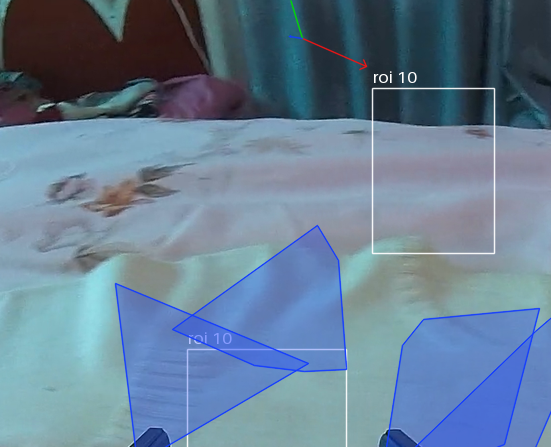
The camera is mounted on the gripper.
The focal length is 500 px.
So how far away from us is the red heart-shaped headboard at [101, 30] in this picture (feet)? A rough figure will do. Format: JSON {"result_ft": 5}
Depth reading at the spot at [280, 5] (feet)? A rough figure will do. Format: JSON {"result_ft": 5}
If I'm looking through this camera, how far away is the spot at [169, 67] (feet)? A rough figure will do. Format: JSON {"result_ft": 5}
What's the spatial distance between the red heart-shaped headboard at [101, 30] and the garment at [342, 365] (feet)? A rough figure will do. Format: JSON {"result_ft": 6}
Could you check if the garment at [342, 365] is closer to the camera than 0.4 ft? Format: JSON {"result": false}
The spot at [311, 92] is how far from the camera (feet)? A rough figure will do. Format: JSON {"result_ft": 5}
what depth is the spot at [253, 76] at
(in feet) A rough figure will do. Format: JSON {"result_ft": 5}
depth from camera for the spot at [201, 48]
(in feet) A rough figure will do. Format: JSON {"result_ft": 5}
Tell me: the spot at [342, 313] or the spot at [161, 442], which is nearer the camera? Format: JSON {"result": "spot at [161, 442]"}
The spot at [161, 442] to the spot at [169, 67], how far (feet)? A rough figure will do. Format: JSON {"result_ft": 6}
